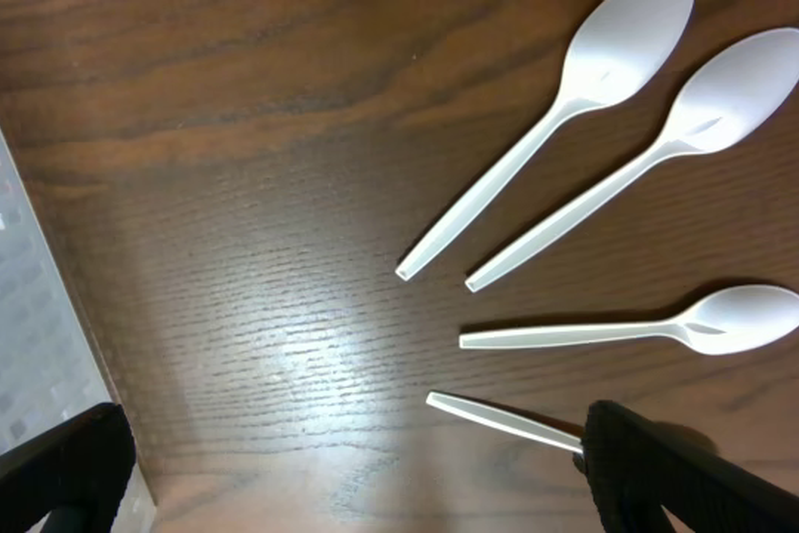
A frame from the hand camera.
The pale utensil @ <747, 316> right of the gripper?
yes

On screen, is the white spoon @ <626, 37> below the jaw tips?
no

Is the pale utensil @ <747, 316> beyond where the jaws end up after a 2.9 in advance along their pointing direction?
yes

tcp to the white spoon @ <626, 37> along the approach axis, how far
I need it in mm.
141 mm

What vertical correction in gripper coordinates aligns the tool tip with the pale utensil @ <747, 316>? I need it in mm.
down 47 mm

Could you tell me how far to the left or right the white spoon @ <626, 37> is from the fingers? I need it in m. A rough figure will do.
right 0.11 m

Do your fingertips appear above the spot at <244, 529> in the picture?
yes

